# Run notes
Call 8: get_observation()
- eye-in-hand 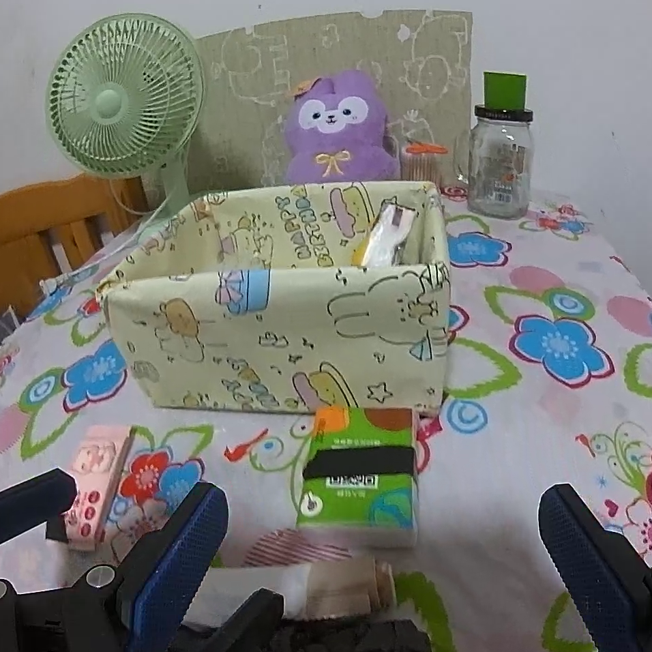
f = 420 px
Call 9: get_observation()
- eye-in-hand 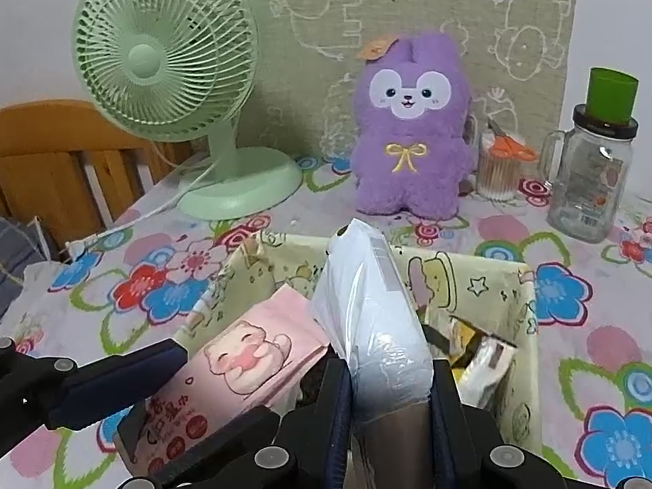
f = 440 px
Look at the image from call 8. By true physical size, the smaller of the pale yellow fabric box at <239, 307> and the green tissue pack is the green tissue pack.
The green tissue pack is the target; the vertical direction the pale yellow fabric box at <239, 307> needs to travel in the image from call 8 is down.
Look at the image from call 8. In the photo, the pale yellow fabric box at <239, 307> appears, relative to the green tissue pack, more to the left.
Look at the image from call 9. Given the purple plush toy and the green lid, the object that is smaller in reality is the green lid.
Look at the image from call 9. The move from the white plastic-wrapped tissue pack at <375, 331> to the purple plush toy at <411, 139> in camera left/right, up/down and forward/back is 1.2 inches right, 5.9 inches up and 13.3 inches forward.
